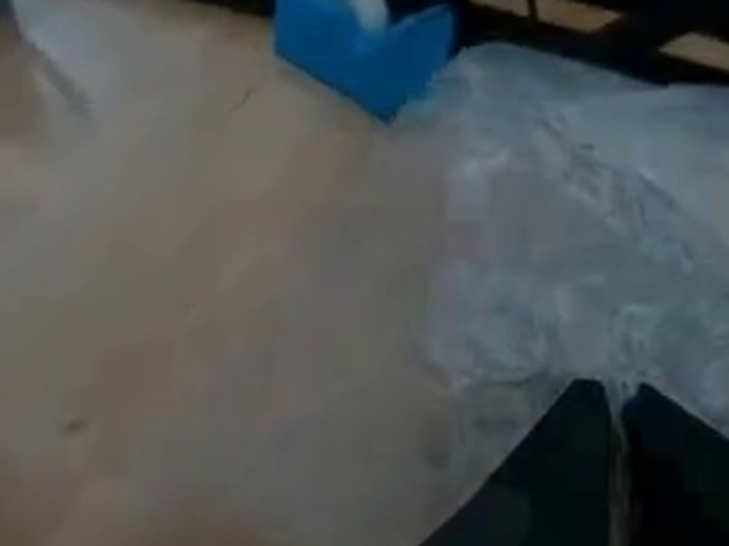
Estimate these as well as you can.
the spot at <168, 132> vs the spot at <589, 421> depth delta: 365 millimeters
nearest to cam (the spot at <533, 15>|the spot at <30, 246>): the spot at <30, 246>
depth reading for the spot at <263, 532>: 277 millimeters
deeper of the spot at <292, 357> and the spot at <207, 18>: the spot at <207, 18>
